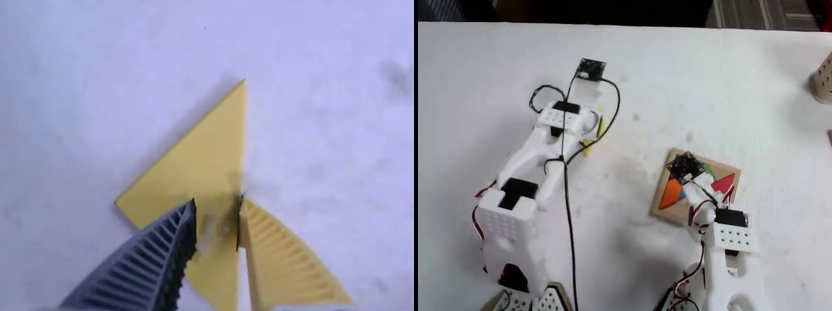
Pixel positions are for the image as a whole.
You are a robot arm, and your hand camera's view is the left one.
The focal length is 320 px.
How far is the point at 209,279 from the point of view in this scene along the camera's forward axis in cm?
12.7

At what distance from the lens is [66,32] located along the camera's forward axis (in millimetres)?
121

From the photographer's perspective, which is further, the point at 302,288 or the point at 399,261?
the point at 399,261

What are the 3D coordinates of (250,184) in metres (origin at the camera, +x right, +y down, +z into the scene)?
(0.017, 0.011, 0.124)

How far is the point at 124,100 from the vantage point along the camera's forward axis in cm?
12.3

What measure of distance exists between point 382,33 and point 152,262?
113 mm

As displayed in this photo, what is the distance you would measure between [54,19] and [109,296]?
0.10m

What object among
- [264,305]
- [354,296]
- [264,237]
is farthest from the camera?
[354,296]

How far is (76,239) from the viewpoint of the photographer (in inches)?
5.05

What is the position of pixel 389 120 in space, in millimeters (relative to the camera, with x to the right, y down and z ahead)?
(68, -13, 121)

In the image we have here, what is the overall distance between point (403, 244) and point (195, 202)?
0.272 feet

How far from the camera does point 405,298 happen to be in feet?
0.42

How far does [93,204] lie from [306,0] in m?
0.11

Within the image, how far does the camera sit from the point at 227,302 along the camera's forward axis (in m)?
0.13

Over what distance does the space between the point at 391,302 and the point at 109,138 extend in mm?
128

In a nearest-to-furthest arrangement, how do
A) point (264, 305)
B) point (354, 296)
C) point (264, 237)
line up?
point (264, 305) < point (264, 237) < point (354, 296)

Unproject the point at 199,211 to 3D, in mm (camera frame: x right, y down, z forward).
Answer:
(-3, 21, 124)

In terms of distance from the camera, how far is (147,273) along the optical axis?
9.0 centimetres

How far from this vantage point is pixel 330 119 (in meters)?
0.12

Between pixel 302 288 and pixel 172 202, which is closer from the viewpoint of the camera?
pixel 302 288

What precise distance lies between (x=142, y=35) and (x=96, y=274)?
0.08m

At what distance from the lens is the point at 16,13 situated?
0.12 metres
